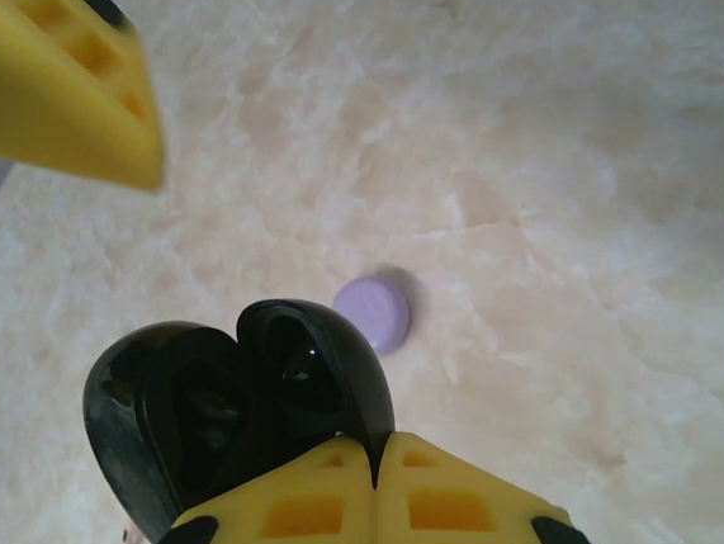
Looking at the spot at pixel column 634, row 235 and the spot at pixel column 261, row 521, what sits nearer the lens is the spot at pixel column 261, row 521.
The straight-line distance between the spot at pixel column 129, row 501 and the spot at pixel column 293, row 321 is four centimetres.
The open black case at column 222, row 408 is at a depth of eight centimetres.
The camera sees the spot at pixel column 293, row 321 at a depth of eight centimetres.
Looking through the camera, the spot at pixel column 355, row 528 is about six centimetres away.
